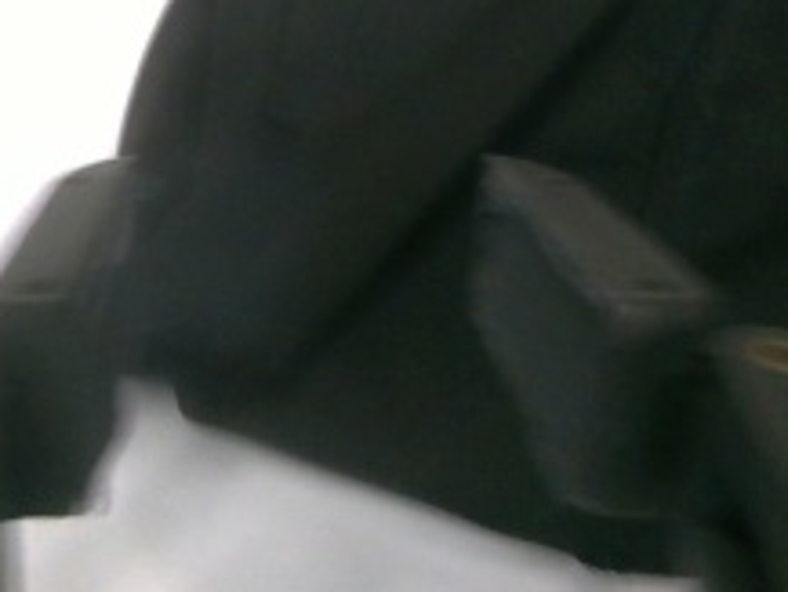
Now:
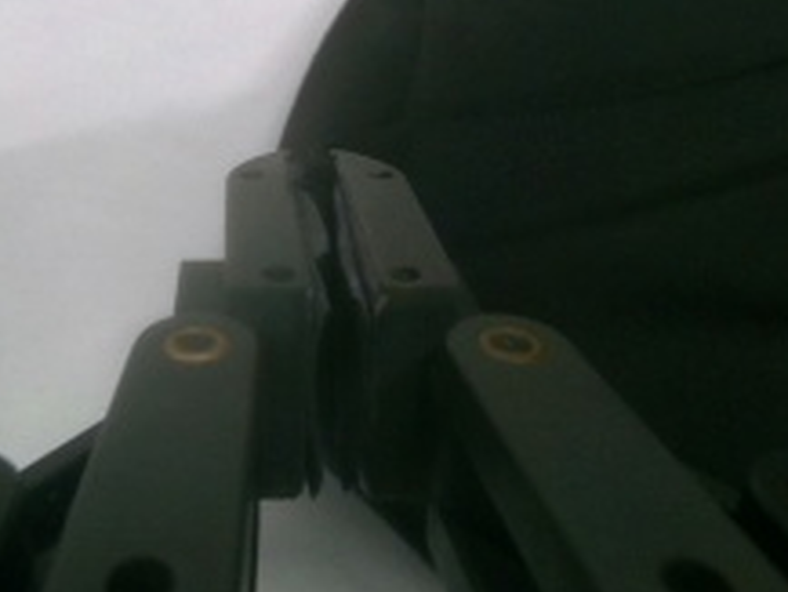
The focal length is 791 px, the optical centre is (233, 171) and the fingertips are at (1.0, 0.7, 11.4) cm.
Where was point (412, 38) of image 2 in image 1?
[207, 36]
